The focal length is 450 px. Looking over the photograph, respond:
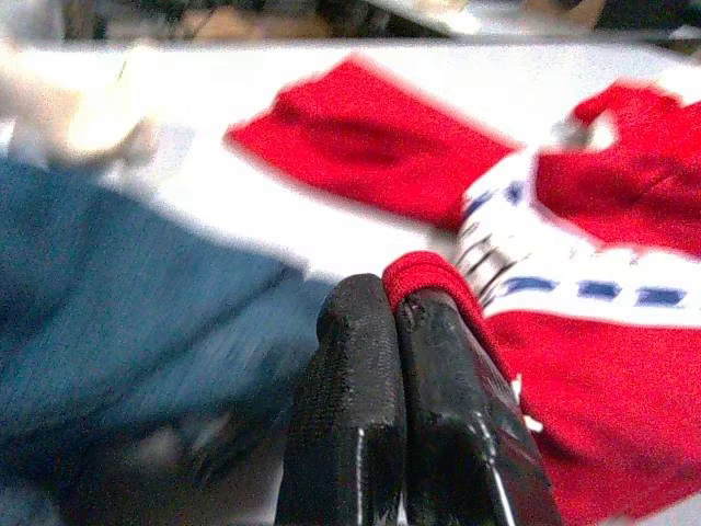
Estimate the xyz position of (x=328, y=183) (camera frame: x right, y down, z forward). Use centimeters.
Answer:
(-2.0, -5.8, 32.2)

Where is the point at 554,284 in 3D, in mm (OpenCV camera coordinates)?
(89, 9, 198)

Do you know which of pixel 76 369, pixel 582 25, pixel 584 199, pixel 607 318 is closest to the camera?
pixel 76 369

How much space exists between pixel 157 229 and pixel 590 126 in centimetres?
42.4

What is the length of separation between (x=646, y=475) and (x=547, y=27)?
990mm

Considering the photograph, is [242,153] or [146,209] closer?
[146,209]

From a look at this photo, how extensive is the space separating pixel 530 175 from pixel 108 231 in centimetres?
23.8

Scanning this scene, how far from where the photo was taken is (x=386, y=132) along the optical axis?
0.35 m

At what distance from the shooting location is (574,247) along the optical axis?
0.793 ft

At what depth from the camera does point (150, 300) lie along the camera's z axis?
0.14 metres

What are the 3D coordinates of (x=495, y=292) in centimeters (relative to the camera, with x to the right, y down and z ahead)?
(6.6, 1.3, 20.8)

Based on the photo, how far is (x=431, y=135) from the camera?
1.125ft

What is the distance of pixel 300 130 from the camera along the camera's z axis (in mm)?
373

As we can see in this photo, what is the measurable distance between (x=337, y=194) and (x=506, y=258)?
13.6 cm

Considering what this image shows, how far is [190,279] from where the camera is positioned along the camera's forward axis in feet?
0.51

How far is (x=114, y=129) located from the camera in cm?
29.9

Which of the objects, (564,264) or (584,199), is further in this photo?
(584,199)

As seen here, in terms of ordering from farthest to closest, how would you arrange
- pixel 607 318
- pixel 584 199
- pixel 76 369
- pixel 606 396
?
pixel 584 199
pixel 607 318
pixel 606 396
pixel 76 369

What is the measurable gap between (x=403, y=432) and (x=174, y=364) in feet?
0.32

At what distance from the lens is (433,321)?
7.1 centimetres

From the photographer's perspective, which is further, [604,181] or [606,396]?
[604,181]

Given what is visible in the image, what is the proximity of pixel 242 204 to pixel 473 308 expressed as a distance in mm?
251

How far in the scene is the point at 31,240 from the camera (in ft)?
0.36
